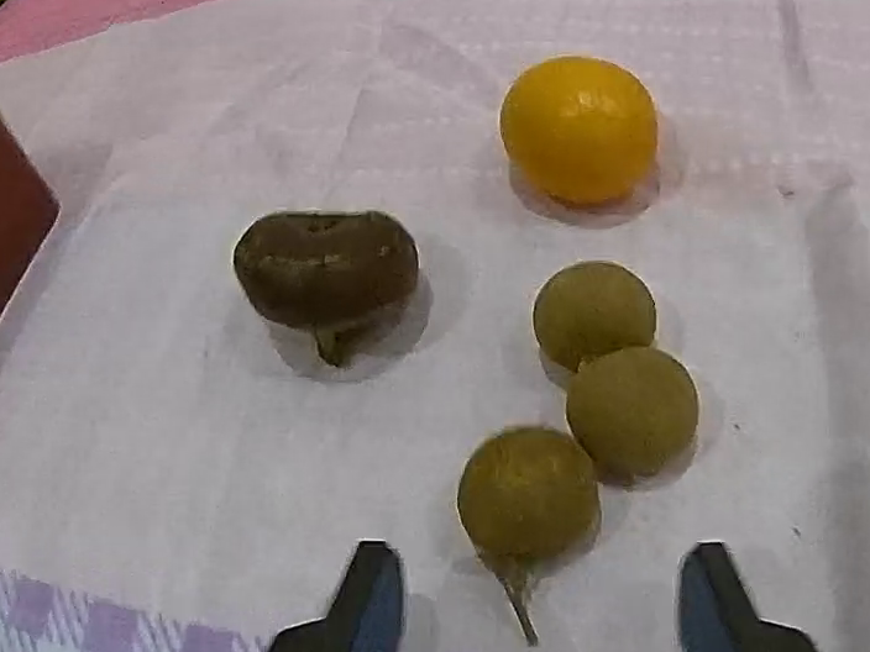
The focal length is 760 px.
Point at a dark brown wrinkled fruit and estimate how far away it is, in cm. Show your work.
Position in the image: (325, 268)
Edge pixels: (284, 327), (366, 211)
Apparent size = sqrt((366 - 284)^2 + (327 - 211)^2) = 142 px
Actual size: about 3.1 cm
Depth = focal length * actual size / apparent size = 760 * 3.1 / 142 = 16.6 cm
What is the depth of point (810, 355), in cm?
16.0
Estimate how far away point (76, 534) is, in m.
0.152
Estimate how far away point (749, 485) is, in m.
0.146
